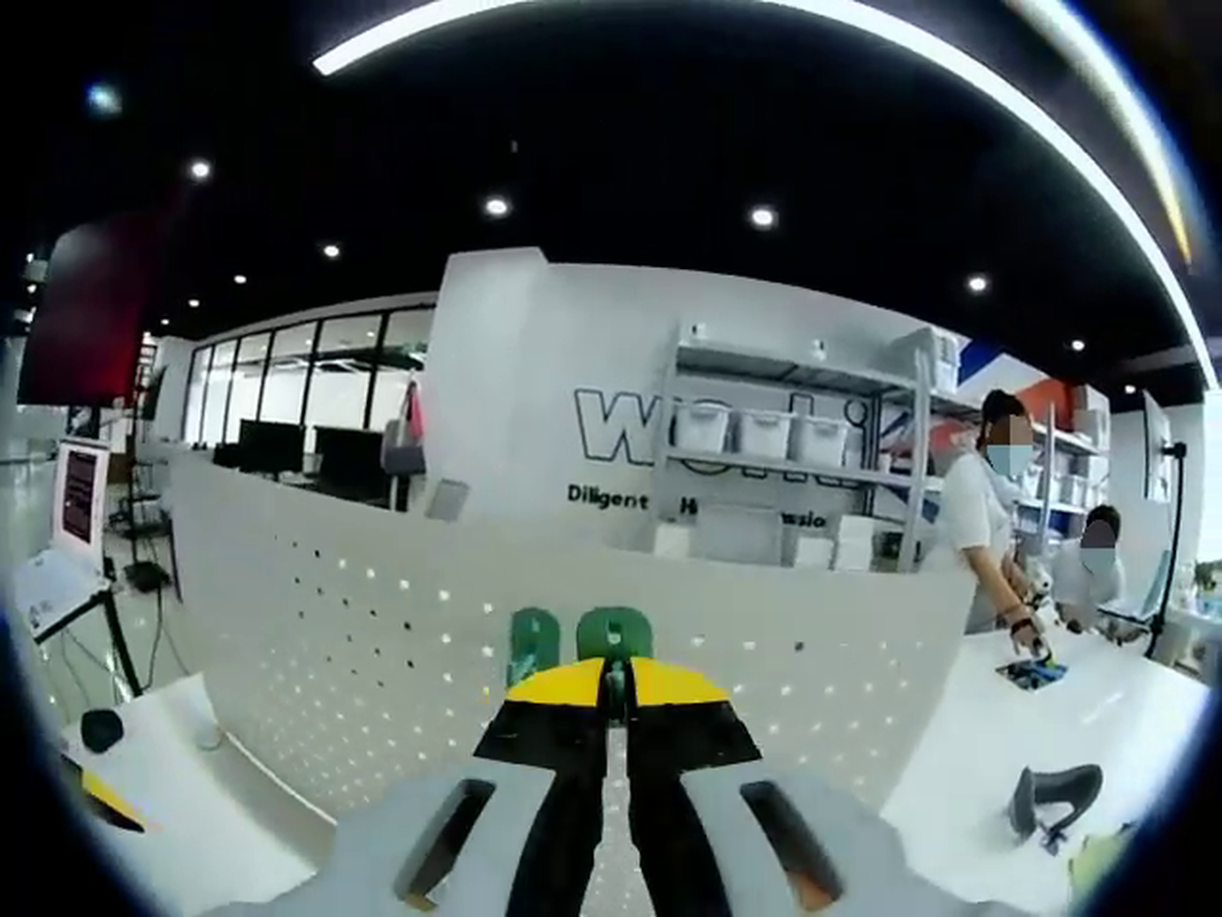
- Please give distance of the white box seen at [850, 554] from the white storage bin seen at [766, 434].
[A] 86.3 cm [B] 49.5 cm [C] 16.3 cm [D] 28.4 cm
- [A] 86.3 cm
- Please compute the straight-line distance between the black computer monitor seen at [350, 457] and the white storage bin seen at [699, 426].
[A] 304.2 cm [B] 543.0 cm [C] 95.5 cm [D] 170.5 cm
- [A] 304.2 cm
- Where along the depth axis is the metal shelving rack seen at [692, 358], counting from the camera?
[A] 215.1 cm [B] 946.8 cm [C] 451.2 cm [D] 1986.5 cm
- [A] 215.1 cm
